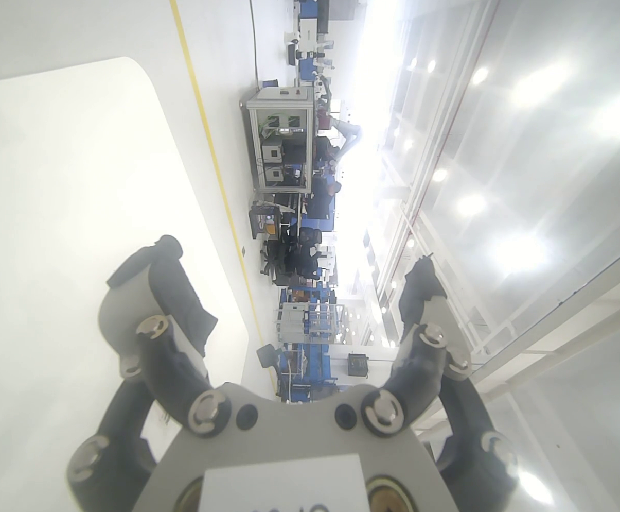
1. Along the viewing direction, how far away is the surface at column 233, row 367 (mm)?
About 841 mm.
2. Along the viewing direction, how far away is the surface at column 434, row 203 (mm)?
About 6422 mm.
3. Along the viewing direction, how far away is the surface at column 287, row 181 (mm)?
About 3611 mm.
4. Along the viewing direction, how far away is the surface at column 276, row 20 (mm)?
About 4652 mm.
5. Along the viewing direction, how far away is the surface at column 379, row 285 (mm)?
About 8027 mm.
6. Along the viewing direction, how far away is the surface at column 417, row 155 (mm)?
About 6789 mm.
